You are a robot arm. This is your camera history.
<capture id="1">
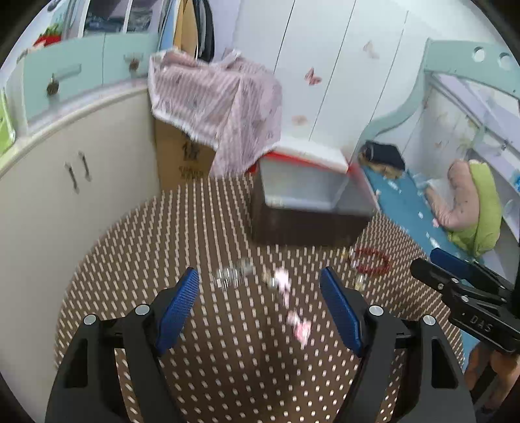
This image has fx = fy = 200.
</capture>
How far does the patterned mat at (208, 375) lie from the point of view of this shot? 13.0 cm
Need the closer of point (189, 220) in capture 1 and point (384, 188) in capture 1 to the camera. point (189, 220) in capture 1
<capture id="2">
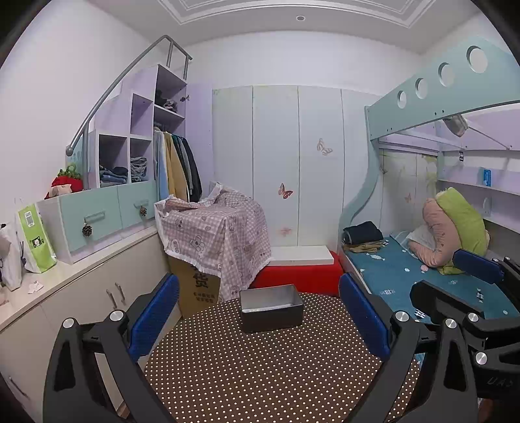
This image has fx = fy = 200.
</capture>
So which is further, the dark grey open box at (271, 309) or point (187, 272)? point (187, 272)
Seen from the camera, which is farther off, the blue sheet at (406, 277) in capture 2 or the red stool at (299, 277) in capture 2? the red stool
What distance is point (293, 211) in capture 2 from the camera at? 177.8 cm
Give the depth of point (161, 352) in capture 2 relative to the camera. 33.6 cm
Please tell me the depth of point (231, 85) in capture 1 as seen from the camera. 65.4 cm
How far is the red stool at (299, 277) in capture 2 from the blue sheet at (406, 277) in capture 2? 82.1 cm
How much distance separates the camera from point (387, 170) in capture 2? 157.0 cm
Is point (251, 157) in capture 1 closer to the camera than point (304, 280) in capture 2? yep
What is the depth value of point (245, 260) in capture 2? 124.9 cm
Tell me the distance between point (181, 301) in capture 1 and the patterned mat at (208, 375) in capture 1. 10.6 cm
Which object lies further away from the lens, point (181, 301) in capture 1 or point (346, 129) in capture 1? point (346, 129) in capture 1
